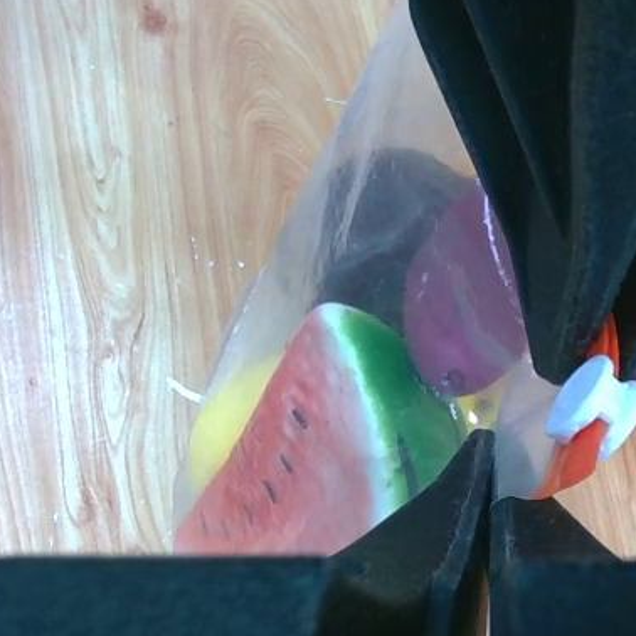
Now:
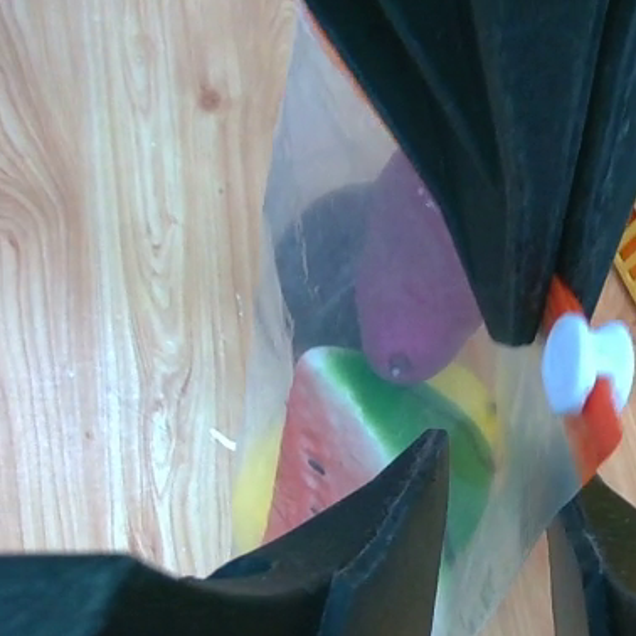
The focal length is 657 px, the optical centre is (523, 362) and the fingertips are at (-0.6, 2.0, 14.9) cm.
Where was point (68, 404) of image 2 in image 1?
[7, 349]
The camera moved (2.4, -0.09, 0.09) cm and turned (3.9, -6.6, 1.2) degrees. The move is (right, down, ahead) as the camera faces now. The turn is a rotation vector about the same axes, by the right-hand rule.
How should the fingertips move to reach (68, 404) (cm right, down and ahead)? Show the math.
Same point in image 1: (7, 349)
Lens distortion: small
Without the rotation = (7, 349) rotated by (-3.9, 6.6, -1.2) degrees = (119, 402)
Parallax in x = 119 − 68 = 51 px
Pixels from centre = 119 − 523 = -404 px
Depth = (focal length × move right − pixels from centre × move ahead) ÷ parallax = (657 × 2.4 − (-404) × 0.09) ÷ 51 = (1576.8 − (-36.36)) ÷ 51 = 1613.16 ÷ 51 = 31.6 cm
Right of the camera ≈ -22.2 cm
Down from the camera ≈ 2.1 cm
Offset = (right, down, depth) − fingertips = (-22.2, 2.1, 31.6) − (-0.6, 2.0, 14.9) = (-21.6, 0.1, 16.7) cm
Between the fingers? no
